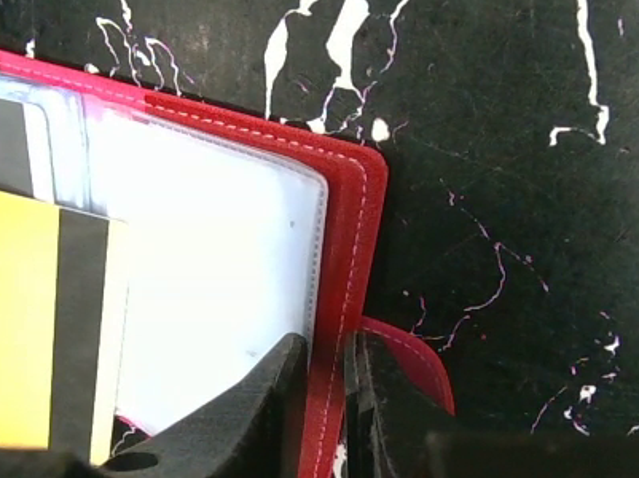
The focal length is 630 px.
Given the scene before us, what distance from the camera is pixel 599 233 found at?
12.0cm

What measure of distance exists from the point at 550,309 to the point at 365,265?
41mm

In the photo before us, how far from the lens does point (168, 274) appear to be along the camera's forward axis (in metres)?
0.160

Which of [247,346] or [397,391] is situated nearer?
[397,391]

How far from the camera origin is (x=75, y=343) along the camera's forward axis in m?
0.175

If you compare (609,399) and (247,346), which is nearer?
(609,399)

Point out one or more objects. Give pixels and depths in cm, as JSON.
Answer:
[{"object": "yellow card", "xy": [0, 306], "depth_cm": 17.3}, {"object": "pocket", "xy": [0, 142], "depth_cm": 15.9}]

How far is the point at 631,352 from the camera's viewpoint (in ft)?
0.412

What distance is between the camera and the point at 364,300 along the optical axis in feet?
0.472

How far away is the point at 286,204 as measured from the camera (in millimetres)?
138

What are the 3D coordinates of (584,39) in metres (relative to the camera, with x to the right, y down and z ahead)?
(0.046, -0.035, 0.109)

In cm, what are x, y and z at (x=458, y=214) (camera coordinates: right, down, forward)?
(2.9, -0.5, 13.0)

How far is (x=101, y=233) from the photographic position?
161 millimetres

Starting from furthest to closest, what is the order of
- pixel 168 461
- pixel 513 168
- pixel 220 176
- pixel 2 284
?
pixel 2 284 > pixel 220 176 > pixel 513 168 > pixel 168 461

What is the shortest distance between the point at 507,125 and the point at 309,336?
0.218ft

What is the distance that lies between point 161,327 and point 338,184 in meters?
0.067

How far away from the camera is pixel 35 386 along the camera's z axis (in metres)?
0.182

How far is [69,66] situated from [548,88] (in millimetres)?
110
